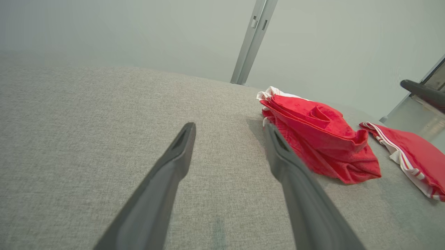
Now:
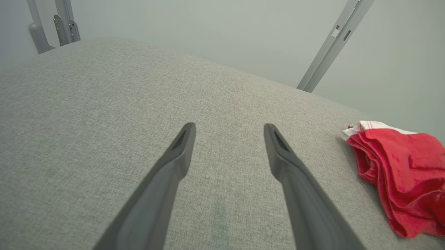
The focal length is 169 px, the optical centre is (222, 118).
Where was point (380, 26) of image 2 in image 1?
[291, 15]
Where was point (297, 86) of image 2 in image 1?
[230, 80]
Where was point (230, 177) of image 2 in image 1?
[118, 198]
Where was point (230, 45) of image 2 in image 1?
[154, 45]
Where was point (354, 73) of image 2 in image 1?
[278, 60]
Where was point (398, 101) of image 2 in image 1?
[318, 79]
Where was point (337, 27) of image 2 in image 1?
[254, 17]
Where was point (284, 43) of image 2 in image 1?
[209, 38]
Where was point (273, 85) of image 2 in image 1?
[192, 82]
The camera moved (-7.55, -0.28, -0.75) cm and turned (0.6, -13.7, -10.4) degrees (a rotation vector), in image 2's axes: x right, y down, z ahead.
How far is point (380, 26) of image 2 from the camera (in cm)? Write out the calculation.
In image 1: (291, 15)
Lens distortion: too large to triangulate
Depth by eye ≈ 53.7 cm
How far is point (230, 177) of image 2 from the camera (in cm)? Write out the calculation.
In image 1: (118, 198)
Lens distortion: small
With the camera's turn undone = (118, 198) rotated by (-0.6, 13.7, 10.4) degrees = (156, 176)
Shift in x = 156 - 230 = -74 px
Pixels from centre = 156 - 222 = -66 px
Depth = (focal length * move right - pixels from centre * move ahead) / shift = (169 * (-7.55) - (-66) * (-0.75)) / (-74) = (-1275.95 - 49.5) / (-74) = -1325.45 / (-74) = 17.9 cm
